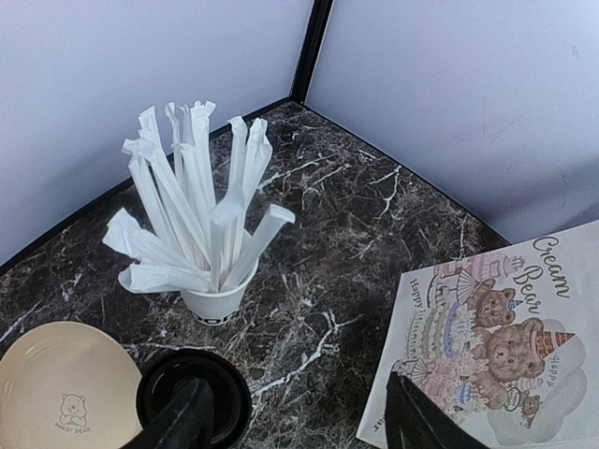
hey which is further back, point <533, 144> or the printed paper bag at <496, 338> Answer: point <533, 144>
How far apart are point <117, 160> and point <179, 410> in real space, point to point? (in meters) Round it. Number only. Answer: 0.48
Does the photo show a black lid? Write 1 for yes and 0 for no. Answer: 1
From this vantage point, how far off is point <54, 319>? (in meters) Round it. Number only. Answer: 0.31
